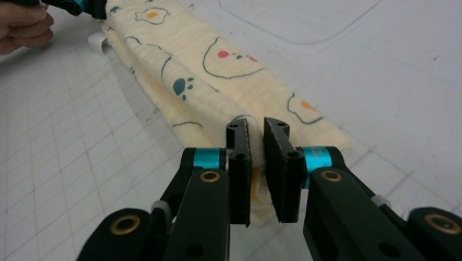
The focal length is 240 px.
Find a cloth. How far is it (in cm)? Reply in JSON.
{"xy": [169, 46], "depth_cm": 19.5}
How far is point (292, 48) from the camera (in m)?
0.18
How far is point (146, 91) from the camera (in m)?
0.20
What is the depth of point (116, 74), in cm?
23.1
